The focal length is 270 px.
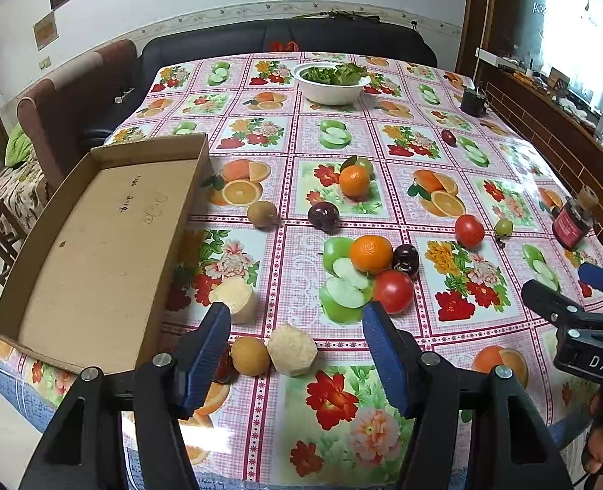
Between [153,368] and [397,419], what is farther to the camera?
[397,419]

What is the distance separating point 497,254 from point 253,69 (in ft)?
1.910

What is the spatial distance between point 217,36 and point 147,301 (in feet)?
5.290

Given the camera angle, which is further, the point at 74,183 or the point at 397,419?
the point at 74,183

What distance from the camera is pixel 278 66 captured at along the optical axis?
1.650ft

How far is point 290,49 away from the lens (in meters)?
1.113

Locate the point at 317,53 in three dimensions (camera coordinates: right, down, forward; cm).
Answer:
(4.3, -46.8, 52.9)

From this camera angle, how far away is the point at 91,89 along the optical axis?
93.3 centimetres

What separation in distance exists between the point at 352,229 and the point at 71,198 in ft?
1.206

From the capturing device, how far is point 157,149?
311 mm

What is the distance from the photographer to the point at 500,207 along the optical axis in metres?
0.286

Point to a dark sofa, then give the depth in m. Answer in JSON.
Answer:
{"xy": [266, 40], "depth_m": 1.155}

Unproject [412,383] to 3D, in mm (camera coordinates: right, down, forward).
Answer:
(34, 42, 68)

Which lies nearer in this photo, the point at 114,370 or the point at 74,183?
the point at 114,370

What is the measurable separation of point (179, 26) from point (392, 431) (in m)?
2.067

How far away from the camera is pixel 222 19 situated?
1187 mm

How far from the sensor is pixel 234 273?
223 mm

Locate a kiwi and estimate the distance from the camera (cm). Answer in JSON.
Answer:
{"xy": [261, 214], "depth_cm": 24.2}

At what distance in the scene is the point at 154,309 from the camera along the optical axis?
0.161 metres

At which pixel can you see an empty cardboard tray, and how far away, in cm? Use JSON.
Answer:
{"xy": [93, 256], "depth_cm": 21.6}
